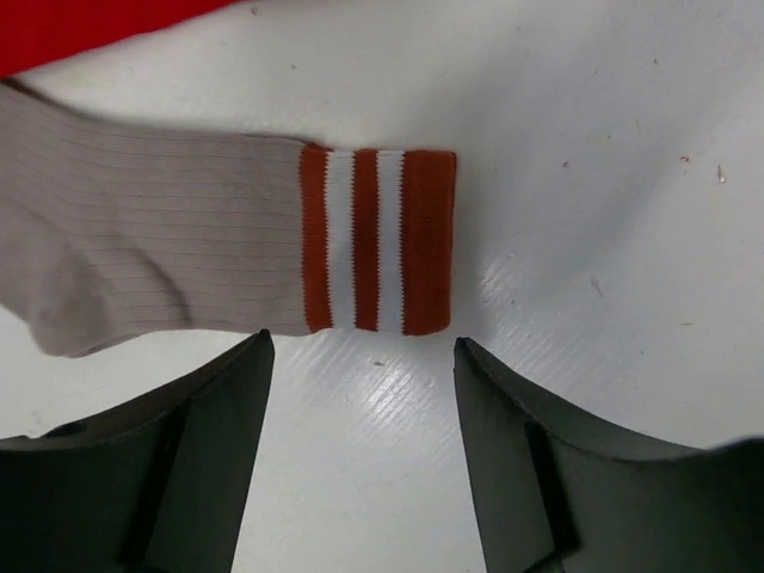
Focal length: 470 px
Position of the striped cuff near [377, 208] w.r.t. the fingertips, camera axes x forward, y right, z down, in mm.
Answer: [21, 5, -47]
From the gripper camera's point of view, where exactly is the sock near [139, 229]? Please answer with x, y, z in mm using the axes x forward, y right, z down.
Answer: [188, -98, -24]
